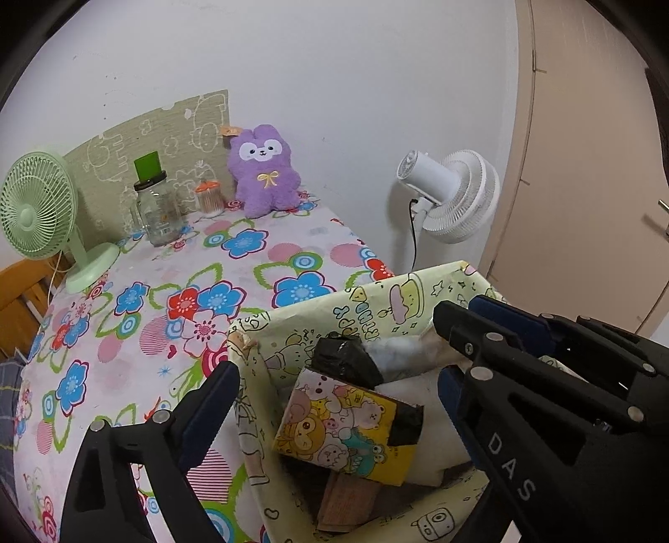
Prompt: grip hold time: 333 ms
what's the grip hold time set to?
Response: The grip hold time is 333 ms.

Prompt: I'd like the distance from the camera to point column 476, row 203. Use a full sentence.
Response: Point column 476, row 203 is at a depth of 53.3 centimeters.

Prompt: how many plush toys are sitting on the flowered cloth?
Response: There is one plush toy.

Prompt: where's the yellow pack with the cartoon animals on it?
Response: It's in the pale yellow bin with the cartoon-print lining.

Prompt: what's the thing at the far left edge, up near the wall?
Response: It's a light green fan.

